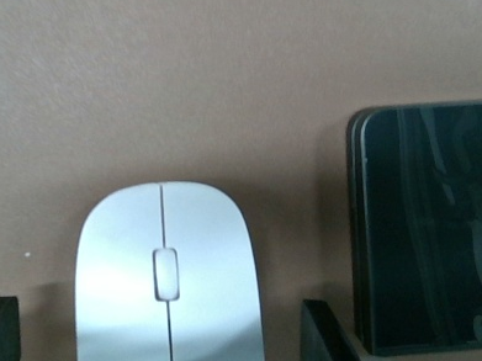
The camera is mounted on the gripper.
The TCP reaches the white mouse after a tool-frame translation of 0.3 cm right, 1.6 cm up and 1.8 cm back.
